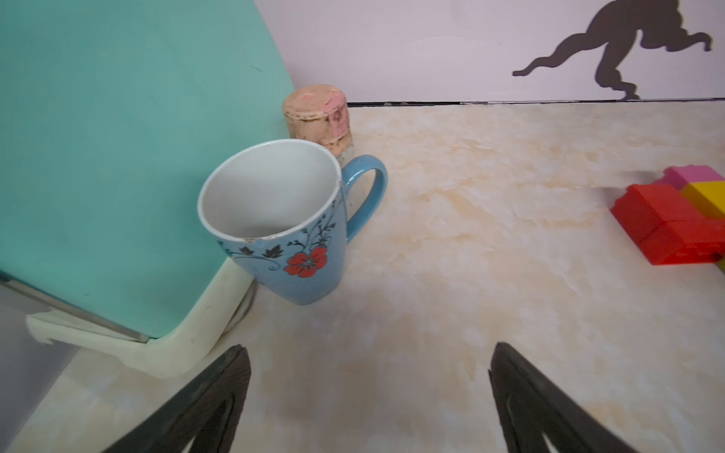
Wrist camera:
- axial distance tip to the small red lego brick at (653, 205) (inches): 5.2
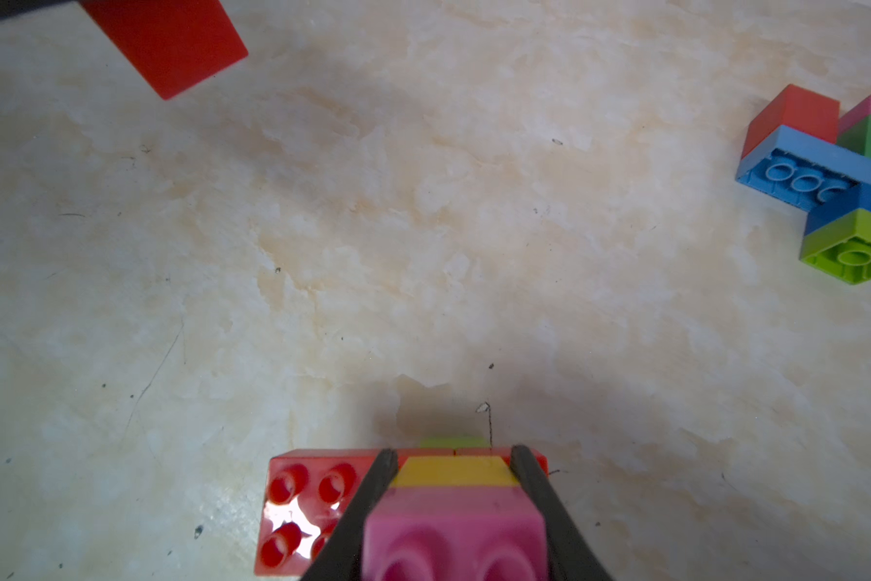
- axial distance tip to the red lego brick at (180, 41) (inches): 2.3
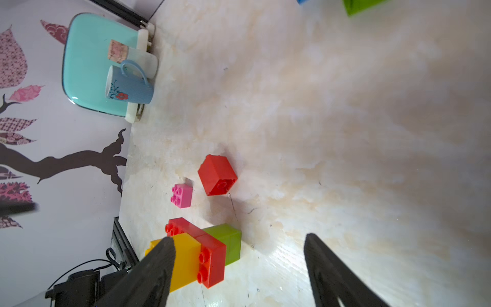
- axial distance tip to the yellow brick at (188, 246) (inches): 1.8
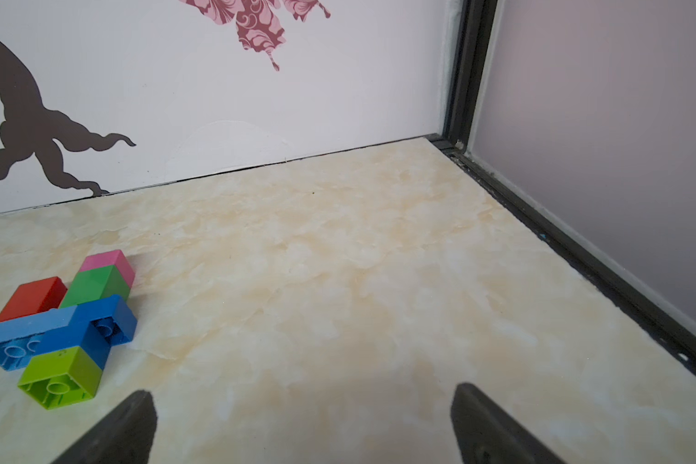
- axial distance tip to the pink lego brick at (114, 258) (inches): 6.9
